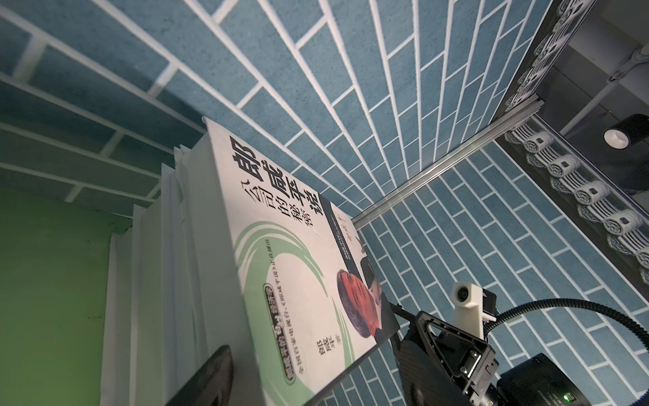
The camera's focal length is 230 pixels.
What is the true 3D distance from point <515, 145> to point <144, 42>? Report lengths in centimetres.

81.6

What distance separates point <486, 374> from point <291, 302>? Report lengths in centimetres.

23.7

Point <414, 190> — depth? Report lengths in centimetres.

72.0

